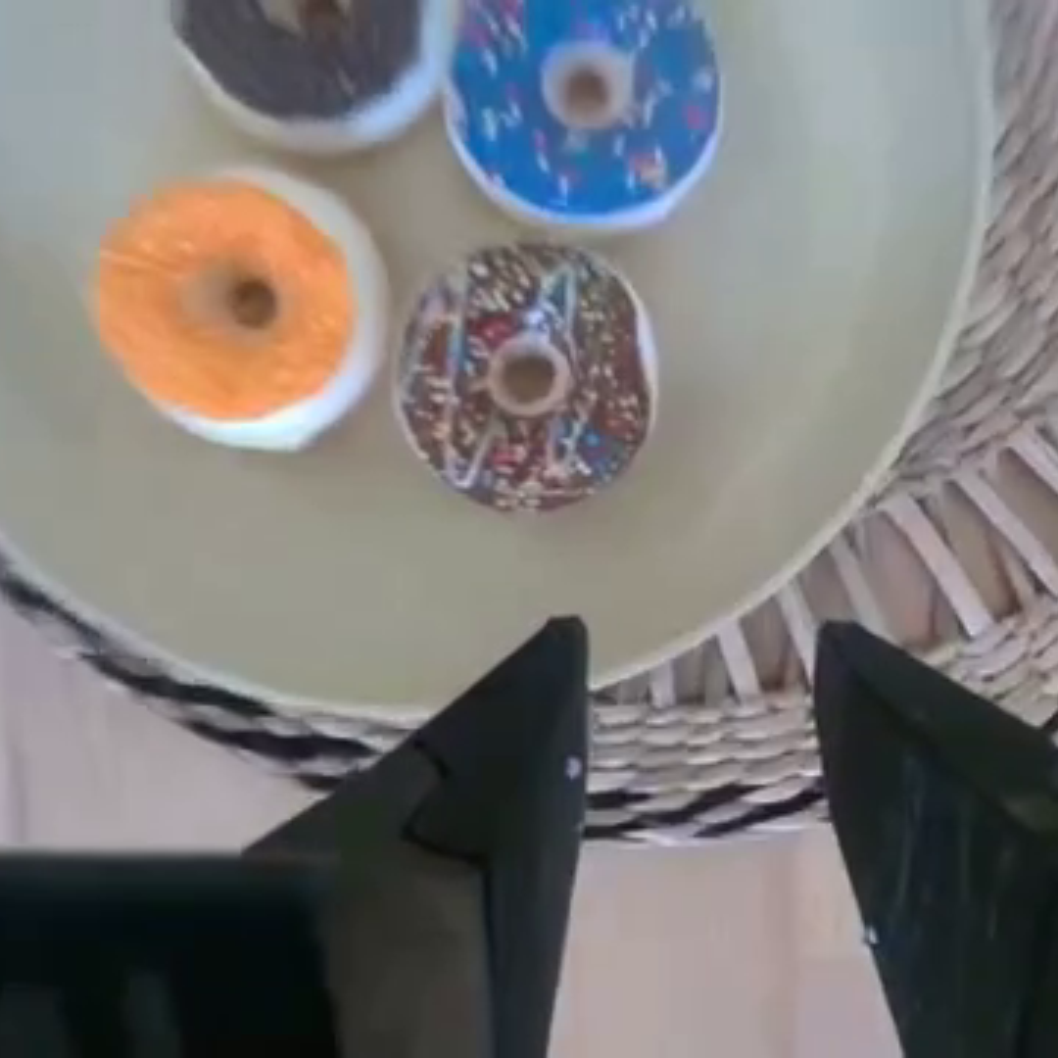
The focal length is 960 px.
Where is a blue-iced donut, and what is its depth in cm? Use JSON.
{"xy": [589, 74], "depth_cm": 16.2}
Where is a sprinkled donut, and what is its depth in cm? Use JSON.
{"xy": [530, 351], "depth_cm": 16.8}
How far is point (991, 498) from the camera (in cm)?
19.8
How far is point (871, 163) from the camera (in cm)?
17.6
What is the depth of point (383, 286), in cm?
17.5
